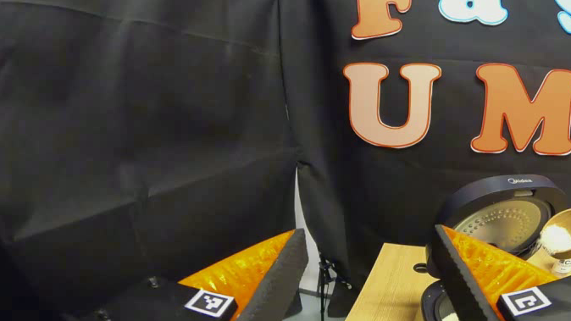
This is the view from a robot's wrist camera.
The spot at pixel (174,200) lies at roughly 56.6 cm from the camera.
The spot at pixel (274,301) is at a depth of 10.7 cm.
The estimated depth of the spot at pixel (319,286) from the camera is 135.6 cm.
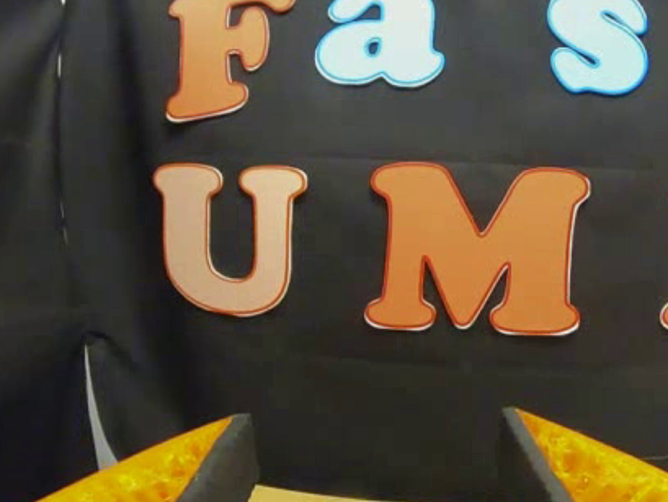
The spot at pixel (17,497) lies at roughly 80.4 cm from the camera.
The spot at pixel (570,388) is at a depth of 81.5 cm.
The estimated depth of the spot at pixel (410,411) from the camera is 89.2 cm.
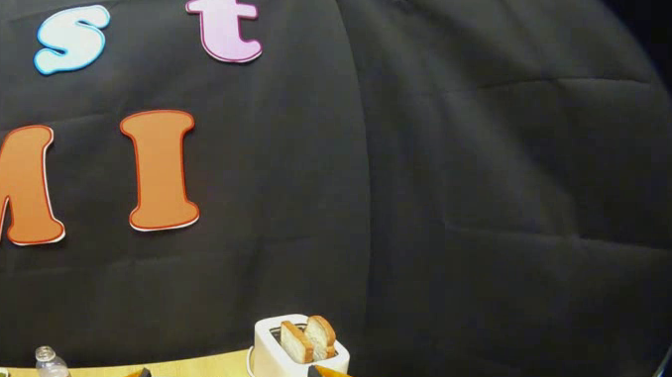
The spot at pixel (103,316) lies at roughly 52.1 cm from the camera.
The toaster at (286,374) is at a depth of 39.6 cm.
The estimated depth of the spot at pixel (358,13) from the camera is 87.5 cm.
